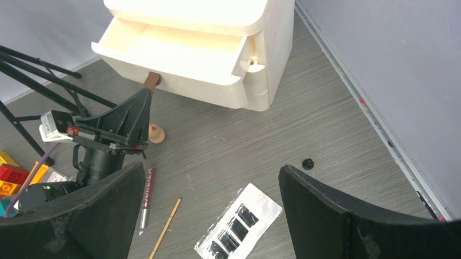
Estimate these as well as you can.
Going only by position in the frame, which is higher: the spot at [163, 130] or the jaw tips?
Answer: The spot at [163, 130].
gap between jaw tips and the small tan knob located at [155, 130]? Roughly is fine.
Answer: Approx. 0.41 meters.
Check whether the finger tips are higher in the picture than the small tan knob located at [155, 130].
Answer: No.
